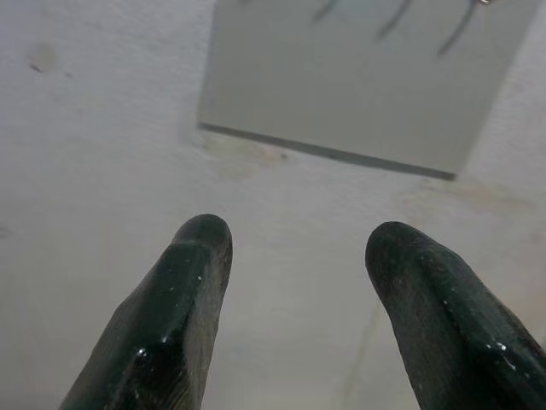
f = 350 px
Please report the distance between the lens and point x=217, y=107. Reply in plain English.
Seen from the camera, point x=217, y=107 lies at a depth of 32.5 cm.

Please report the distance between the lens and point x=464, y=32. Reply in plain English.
Seen from the camera, point x=464, y=32 lies at a depth of 31.6 cm.

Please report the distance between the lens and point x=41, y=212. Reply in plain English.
Seen from the camera, point x=41, y=212 lies at a depth of 35.6 cm.

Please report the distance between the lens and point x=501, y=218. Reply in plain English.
Seen from the camera, point x=501, y=218 lies at a depth of 42.0 cm.

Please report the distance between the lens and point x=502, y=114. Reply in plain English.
Seen from the camera, point x=502, y=114 lies at a depth of 35.9 cm.

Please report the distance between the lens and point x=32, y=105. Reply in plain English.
Seen from the camera, point x=32, y=105 lies at a depth of 31.0 cm.

